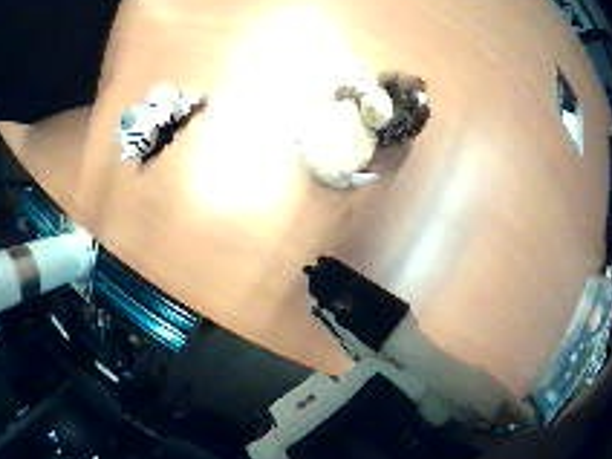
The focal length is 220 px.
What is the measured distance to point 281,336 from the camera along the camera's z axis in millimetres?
303

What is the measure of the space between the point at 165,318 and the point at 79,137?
14.93 inches

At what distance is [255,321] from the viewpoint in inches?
11.70

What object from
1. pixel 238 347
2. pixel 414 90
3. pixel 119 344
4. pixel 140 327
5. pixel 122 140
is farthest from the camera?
pixel 238 347

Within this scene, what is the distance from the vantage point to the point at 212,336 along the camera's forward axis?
1151mm

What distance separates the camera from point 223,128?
241 mm

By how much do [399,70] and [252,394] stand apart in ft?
5.712

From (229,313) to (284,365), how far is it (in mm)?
1157

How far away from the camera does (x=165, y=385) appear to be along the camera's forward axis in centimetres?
124.9

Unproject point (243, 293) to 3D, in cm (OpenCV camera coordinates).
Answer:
(-8.2, 8.9, 28.7)

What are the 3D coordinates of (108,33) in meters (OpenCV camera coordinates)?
(-0.335, -0.356, 0.179)

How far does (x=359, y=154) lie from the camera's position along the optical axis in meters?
0.181

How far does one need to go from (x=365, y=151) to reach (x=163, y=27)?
0.356 meters

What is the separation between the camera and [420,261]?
0.939 ft

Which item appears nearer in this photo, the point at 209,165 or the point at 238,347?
the point at 209,165

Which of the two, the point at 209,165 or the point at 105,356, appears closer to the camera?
the point at 209,165

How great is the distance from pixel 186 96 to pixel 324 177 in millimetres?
217

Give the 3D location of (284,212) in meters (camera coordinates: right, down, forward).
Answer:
(-0.026, -0.021, 0.266)

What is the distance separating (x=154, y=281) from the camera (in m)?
0.280

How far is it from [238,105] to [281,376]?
4.840 ft

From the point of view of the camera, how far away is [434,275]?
0.292 metres

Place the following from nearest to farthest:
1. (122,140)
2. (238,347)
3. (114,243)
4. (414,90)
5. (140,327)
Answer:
(414,90) → (122,140) → (114,243) → (140,327) → (238,347)

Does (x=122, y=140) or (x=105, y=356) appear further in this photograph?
(x=105, y=356)
